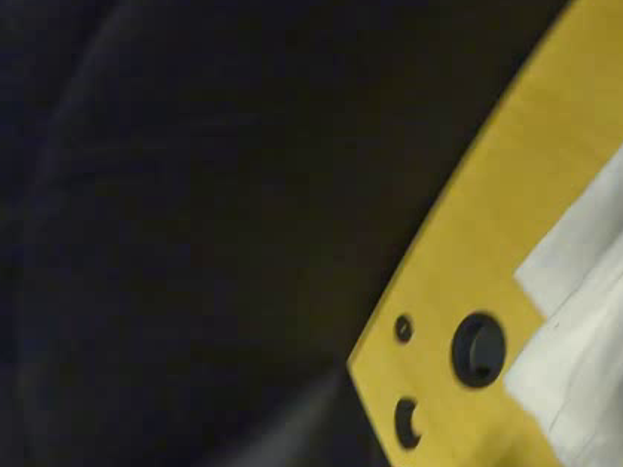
Query: In this picture, how far from the camera is pixel column 610, row 243 (cm)?
Result: 18.5 cm
Query: In this picture, how far from the camera is pixel column 128, row 171 (cm)?
Result: 22.1 cm
Query: In this picture, how far from the camera is pixel column 362, row 274 (cm)?
Result: 33.8 cm
